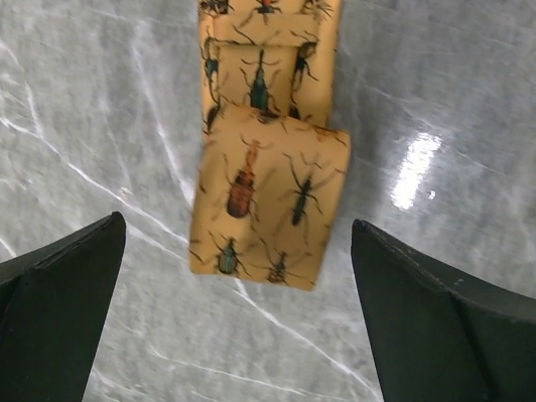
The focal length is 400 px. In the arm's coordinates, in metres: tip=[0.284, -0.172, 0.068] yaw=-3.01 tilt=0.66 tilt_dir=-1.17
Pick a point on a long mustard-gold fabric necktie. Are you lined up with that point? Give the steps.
Long mustard-gold fabric necktie: at (272, 170)
Where the gripper would land if lowered vertically: (237, 227)
Offset right in the image: about 0.013 m
Offset up in the image: about 0.022 m
Image right, in the arm's axes = (cos(yaw), sin(yaw)) = (cos(-3.01), sin(-3.01)) = (-0.991, -0.131)
Image up, in the arm's axes = (-sin(yaw), cos(yaw)) = (0.131, -0.991)
Move = offset right * image right + offset up * image up = 0.013 * (-0.991, -0.131) + 0.022 * (0.131, -0.991) = (-0.010, -0.024) m
Goal = tip + move = (0.284, -0.172) + (-0.010, -0.024) = (0.274, -0.196) m
Length of the move = sqrt((-0.010)^2 + (-0.024)^2) = 0.026 m
Lined up (within 0.02 m)? 0.026 >= 0.02, so no
